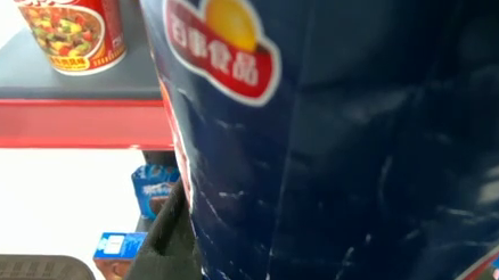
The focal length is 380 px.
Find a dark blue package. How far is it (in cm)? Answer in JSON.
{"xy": [155, 178], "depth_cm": 62.9}
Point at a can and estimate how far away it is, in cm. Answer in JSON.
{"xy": [70, 9], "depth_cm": 26.4}
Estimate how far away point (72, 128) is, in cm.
29.2
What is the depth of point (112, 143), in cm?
29.7
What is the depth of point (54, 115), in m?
0.287
